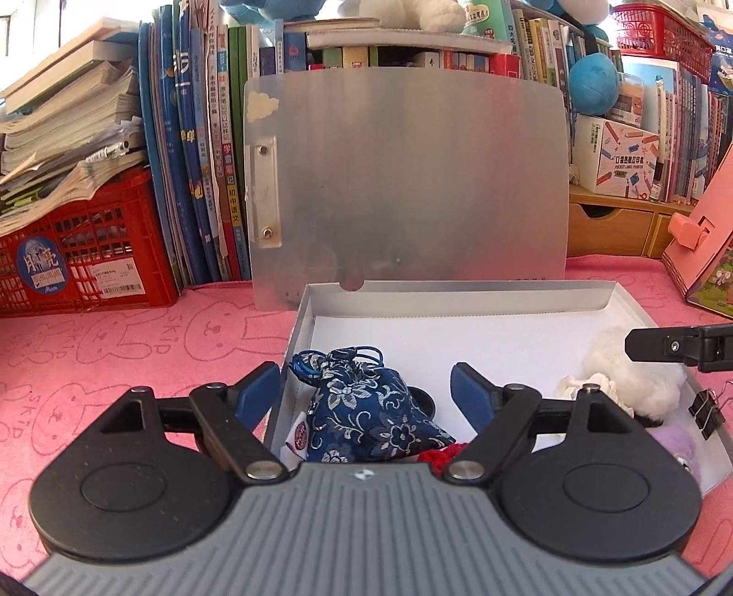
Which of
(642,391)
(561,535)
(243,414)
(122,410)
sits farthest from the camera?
(642,391)

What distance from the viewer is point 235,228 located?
1.029 ft

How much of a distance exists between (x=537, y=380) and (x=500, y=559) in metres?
0.215

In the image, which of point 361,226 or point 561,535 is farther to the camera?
point 361,226

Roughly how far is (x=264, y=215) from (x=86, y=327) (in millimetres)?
235

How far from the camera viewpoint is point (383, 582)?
35 mm

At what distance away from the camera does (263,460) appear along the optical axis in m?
0.062

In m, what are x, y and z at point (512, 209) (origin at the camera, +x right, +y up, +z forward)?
(0.142, 0.077, 0.306)

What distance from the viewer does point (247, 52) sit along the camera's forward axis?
0.246m

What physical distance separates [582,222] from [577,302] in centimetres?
12.9

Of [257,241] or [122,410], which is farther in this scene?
[257,241]

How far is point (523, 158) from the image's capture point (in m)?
0.292

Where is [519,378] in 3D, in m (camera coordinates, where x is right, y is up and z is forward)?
(0.111, -0.065, 0.226)

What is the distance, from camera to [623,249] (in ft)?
1.225

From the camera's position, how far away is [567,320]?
27.7cm

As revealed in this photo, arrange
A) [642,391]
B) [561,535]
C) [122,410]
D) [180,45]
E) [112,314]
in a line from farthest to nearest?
[112,314], [180,45], [642,391], [122,410], [561,535]

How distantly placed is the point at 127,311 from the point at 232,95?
24.4 cm

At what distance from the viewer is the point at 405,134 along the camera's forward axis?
28.4cm

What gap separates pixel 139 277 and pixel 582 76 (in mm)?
533

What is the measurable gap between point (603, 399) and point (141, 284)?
37.5cm

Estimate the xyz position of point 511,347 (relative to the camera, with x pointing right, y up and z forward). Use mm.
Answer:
(115, -47, 253)

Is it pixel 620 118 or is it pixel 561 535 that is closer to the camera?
pixel 561 535

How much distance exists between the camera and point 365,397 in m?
0.163
